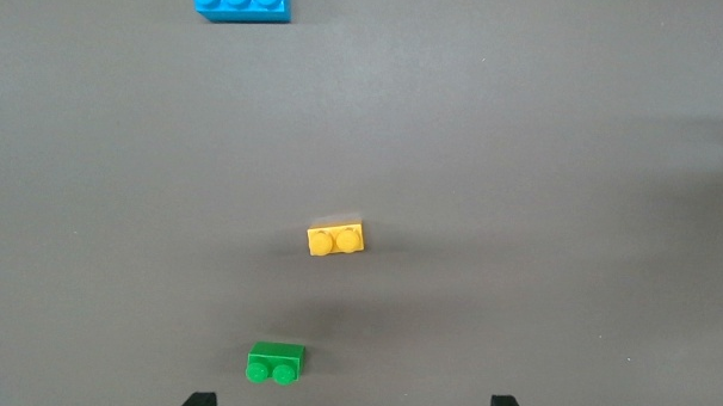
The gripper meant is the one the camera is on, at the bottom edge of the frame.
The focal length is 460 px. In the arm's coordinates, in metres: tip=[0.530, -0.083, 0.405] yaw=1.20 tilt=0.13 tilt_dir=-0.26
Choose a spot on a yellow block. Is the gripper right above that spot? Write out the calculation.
Yellow block: pixel (329, 239)
Spot straight below the gripper: (372, 209)
Error right in the image ≈ -0.049 m
Error up in the image ≈ -0.026 m
Image right, in the arm's axes = (cos(yaw), sin(yaw)) = (cos(1.20), sin(1.20)) = (0.362, 0.932)
Image up, in the arm's axes = (-sin(yaw), cos(yaw)) = (-0.932, 0.362)
Move = error right · image right + error up · image up = -0.049 · (0.362, 0.932) + (-0.026) · (-0.932, 0.362) = (0.006, -0.055) m
Target = tip + move = (0.530, -0.083) + (0.006, -0.055) = (0.536, -0.138) m
Distance to move = √(0.006² + (-0.055)²) = 0.055 m
Lined up (within 0.02 m)? 0.055 ≥ 0.02, so no
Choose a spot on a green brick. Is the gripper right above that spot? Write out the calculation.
Green brick: pixel (277, 361)
Spot straight below the gripper: (372, 209)
Error right in the image ≈ -0.118 m
Error up in the image ≈ -0.177 m
Image right, in the arm's axes = (cos(yaw), sin(yaw)) = (cos(1.20), sin(1.20)) = (0.362, 0.932)
Image up, in the arm's axes = (-sin(yaw), cos(yaw)) = (-0.932, 0.362)
Move = error right · image right + error up · image up = -0.118 · (0.362, 0.932) + (-0.177) · (-0.932, 0.362) = (0.122, -0.174) m
Target = tip + move = (0.530, -0.083) + (0.122, -0.174) = (0.652, -0.257) m
Distance to move = √(0.122² + (-0.174)²) = 0.213 m
Lined up (within 0.02 m)? 0.213 ≥ 0.02, so no
